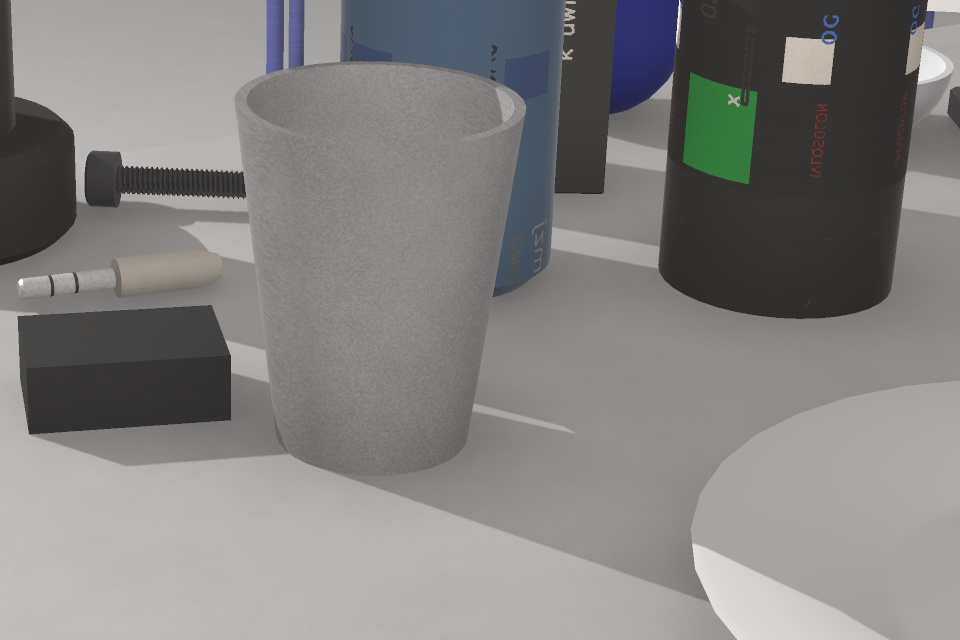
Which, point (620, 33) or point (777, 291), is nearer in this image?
point (777, 291)

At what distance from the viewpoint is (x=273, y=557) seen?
51.9 cm

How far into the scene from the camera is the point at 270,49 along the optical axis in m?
2.490

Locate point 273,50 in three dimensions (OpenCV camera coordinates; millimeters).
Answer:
(-238, -310, 2489)

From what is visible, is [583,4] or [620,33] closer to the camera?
[583,4]

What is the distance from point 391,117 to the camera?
584mm

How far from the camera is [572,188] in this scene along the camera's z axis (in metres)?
0.772

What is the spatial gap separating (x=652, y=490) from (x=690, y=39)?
16.7 centimetres

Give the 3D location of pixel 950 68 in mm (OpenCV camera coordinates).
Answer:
(182, -97, 837)

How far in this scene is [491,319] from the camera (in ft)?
2.172

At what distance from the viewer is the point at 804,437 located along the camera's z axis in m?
0.561

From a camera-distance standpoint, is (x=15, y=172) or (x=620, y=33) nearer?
(x=15, y=172)

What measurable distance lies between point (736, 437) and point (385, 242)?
0.124m

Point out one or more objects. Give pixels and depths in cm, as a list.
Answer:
- bolt [133, 181]: 73.4 cm
- cup [376, 252]: 52.9 cm

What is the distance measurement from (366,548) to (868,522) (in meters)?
0.124

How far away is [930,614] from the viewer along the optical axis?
0.499 m

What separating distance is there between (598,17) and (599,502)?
0.247 meters

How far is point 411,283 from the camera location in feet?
1.755
